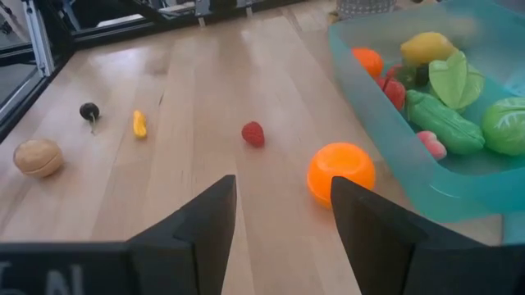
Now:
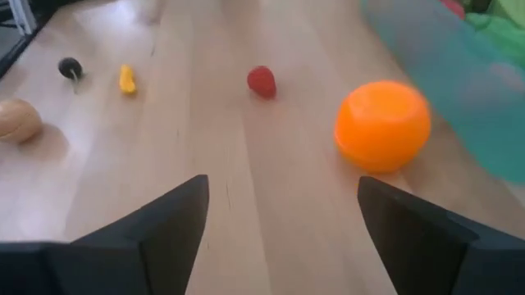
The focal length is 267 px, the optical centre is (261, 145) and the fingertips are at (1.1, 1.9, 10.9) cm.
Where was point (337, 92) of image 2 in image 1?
[313, 146]
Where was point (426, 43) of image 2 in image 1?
[377, 112]
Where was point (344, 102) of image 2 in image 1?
[314, 157]
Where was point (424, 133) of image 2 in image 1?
[370, 183]
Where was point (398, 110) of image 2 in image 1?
[351, 166]
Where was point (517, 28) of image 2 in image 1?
[443, 105]
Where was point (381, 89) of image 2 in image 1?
[340, 149]
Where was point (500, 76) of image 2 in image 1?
[425, 143]
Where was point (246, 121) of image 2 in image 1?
[239, 167]
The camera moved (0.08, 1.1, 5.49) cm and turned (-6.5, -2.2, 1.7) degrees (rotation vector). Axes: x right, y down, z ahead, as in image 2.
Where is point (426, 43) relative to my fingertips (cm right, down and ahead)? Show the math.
Match in image 1: (377, 112)
Lens distortion: small, but there's too little parallax to triangulate reliably
Estimated depth ≈ 18.9 cm
Right of the camera ≈ 11.9 cm
Down from the camera ≈ -7.4 cm
From the fingertips = (right, down, depth) - fingertips = (11.9, -7.4, 18.9) - (1.1, 1.9, 10.9) = (10.8, -9.3, 8.0) cm
Between the fingers? no
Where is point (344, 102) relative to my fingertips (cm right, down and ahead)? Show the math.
Match in image 1: (314, 157)
Lens distortion: small
Corrected for the turn = (314, 157) rotated by (6.5, 2.2, -1.7) degrees = (325, 125)
Shift in y = 125 - 102 = 23 px
Pixels from centre = 125 - 145 = -20 px
Depth = (focal length × move down - pixels from centre × move ahead) / shift = (267 × 1.1 - (-20) × 5.49) / 23 = (293.7 - (-109.8)) / 23 = 403.5 / 23 = 17.5 cm
Right of the camera = (x - centre x) × depth / focal length = (344 - 261) × 17.5 / 267 = 5.4 cm
Down from the camera = (y - centre y) × depth / focal length = (102 - 145) × 17.5 / 267 = -2.8 cm
From the fingertips = (right, down, depth) - fingertips = (5.4, -2.8, 17.5) - (1.1, 1.9, 10.9) = (4.3, -4.7, 6.6) cm
Between the fingers? no
